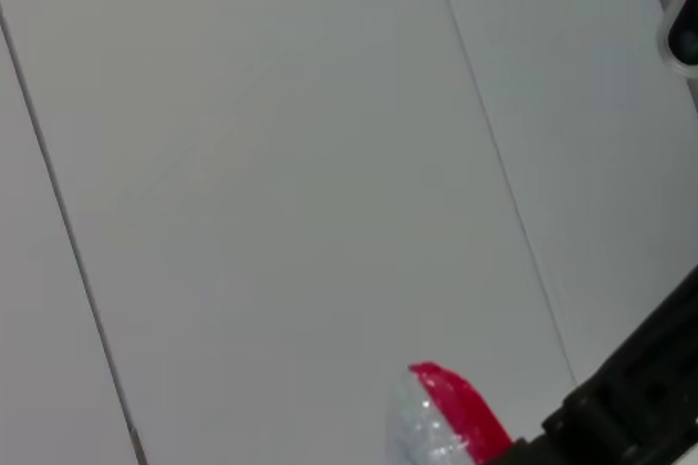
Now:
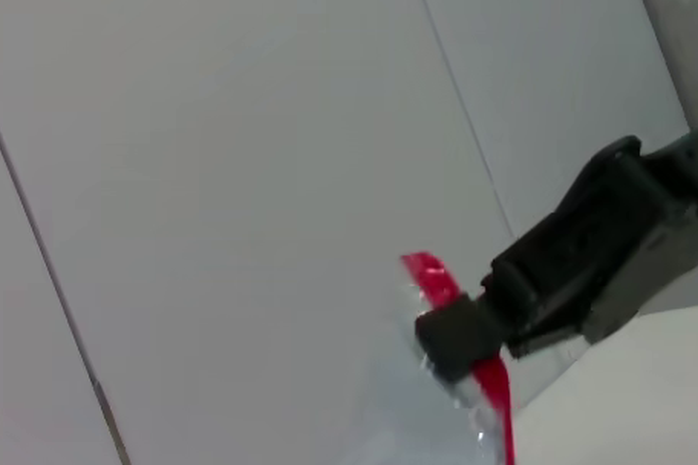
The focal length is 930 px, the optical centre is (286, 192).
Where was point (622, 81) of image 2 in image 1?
[661, 152]
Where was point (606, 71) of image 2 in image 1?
[646, 141]
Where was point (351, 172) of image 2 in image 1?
[391, 230]
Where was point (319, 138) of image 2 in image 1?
[361, 195]
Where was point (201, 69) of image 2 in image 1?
[251, 122]
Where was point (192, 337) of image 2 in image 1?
[228, 388]
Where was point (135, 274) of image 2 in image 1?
[177, 322]
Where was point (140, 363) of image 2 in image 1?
[176, 412]
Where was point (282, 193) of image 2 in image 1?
[323, 248]
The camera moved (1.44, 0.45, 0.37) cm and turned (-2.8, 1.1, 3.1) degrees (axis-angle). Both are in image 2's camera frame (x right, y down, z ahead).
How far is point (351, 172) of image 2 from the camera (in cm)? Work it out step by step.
Same point in image 1: (391, 230)
Lens distortion: small
Without the rotation = (391, 230) rotated by (2.8, -1.1, -3.1) degrees = (374, 179)
Disparity in x = 374 - 351 = 23 px
Pixels from centre = 374 - 286 = 88 px
Depth = (focal length * move right - pixels from centre * move ahead) / disparity = (930 * 1.44 - 88 * 0.37) / 23 = (1339.2 - 32.56) / 23 = 1306.64 / 23 = 56.8 cm
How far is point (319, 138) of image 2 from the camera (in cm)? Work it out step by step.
Same point in image 1: (361, 195)
Lens distortion: small
Without the rotation = (361, 195) rotated by (2.8, -1.1, -3.1) degrees = (342, 146)
Disparity in x = 342 - 319 = 23 px
Pixels from centre = 342 - 286 = 56 px
Depth = (focal length * move right - pixels from centre * move ahead) / disparity = (930 * 1.44 - 56 * 0.37) / 23 = (1339.2 - 20.72) / 23 = 1318.48 / 23 = 57.3 cm
